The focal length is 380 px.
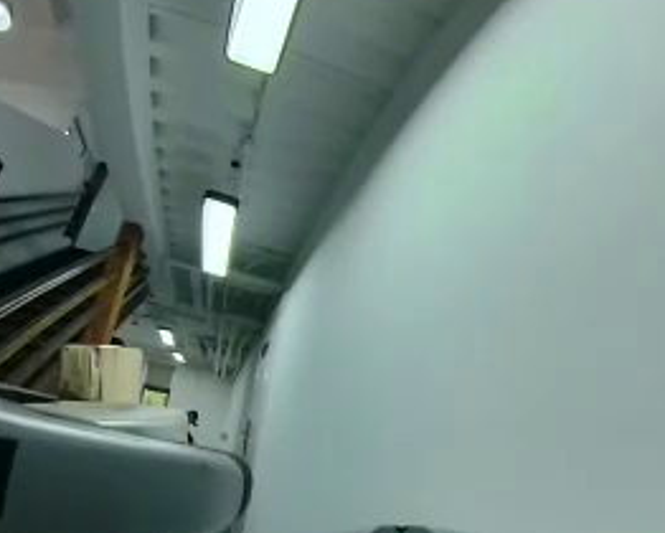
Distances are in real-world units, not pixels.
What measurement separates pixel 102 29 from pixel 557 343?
1.91 m

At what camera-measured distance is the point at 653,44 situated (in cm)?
39.4

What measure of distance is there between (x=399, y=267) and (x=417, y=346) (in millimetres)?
287

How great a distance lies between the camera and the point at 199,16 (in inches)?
62.76

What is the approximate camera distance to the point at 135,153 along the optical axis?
2.15m

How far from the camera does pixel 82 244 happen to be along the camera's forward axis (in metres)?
4.83

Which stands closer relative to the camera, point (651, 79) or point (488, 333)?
point (651, 79)

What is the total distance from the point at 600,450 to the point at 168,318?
4.72 meters

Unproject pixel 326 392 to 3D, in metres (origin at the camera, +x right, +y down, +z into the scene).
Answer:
(-0.030, 0.439, 1.308)

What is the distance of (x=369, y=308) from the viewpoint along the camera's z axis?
45.04 inches

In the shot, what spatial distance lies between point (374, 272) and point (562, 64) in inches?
30.53

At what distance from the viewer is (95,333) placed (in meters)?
2.46

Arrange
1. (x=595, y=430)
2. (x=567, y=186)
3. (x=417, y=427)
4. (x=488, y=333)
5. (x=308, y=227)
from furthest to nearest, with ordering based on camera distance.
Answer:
(x=308, y=227) → (x=417, y=427) → (x=488, y=333) → (x=567, y=186) → (x=595, y=430)

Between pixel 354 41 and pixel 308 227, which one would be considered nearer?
pixel 354 41

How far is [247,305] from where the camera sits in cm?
418.6

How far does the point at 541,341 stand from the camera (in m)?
0.45

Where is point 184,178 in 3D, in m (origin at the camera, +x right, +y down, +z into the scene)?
(-1.060, -0.635, 2.750)

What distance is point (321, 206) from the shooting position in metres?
2.75

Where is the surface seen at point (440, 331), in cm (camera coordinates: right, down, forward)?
(20.5, 12.2, 70.5)

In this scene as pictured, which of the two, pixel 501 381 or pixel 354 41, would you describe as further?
pixel 354 41

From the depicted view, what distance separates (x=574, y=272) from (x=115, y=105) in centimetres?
211.9

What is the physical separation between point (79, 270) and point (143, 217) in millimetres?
878

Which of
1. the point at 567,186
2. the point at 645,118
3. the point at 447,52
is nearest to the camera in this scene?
the point at 645,118
